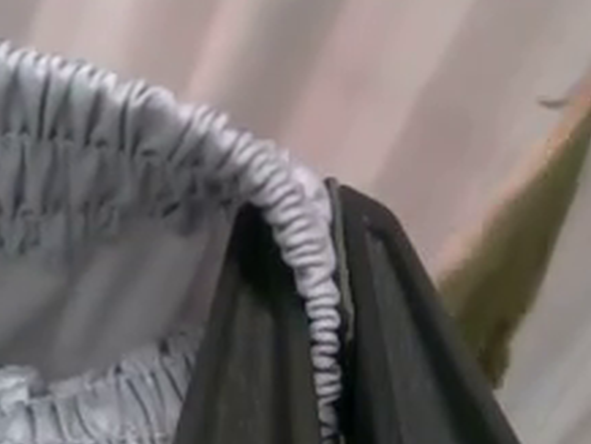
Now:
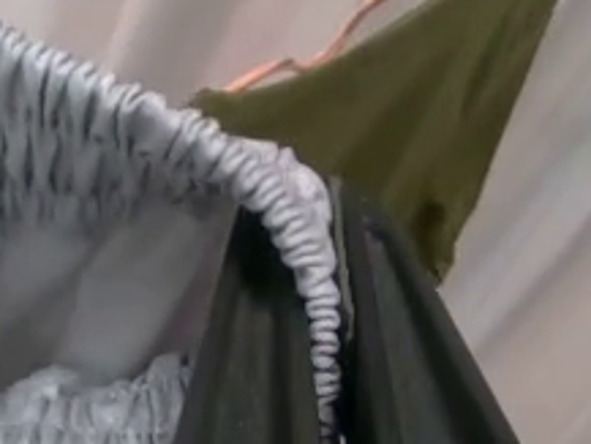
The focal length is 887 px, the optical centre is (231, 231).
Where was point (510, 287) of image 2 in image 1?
[579, 396]
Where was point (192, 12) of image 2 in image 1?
[244, 127]
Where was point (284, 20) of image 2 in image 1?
[337, 133]
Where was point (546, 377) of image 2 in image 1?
out of view
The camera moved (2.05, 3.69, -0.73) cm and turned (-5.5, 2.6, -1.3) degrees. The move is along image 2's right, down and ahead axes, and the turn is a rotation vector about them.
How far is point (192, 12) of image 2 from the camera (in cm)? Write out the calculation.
In image 1: (244, 127)
Lens distortion: small
With the camera's turn undone = (244, 127) rotated by (5.5, -2.6, 1.3) degrees = (207, 39)
Parallax in y = 39 - 12 = 27 px
Pixels from centre = 39 - 231 = -192 px
Depth = (focal length * move down - pixels from centre * move ahead) / parallax = (887 * 3.69 - (-192) * (-0.73)) / 27 = (3273.03 - 140.16) / 27 = 3132.87 / 27 = 116.0 cm
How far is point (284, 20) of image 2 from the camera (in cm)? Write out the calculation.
In image 1: (337, 133)
Lens distortion: small
With the camera's turn undone = (337, 133) rotated by (5.5, -2.6, 1.3) degrees = (301, 48)
Parallax in y = 48 - 20 = 28 px
Pixels from centre = 48 - 231 = -183 px
Depth = (focal length * move down - pixels from centre * move ahead) / parallax = (887 * 3.69 - (-183) * (-0.73)) / 28 = (3273.03 - 133.59) / 28 = 3139.44 / 28 = 112.1 cm
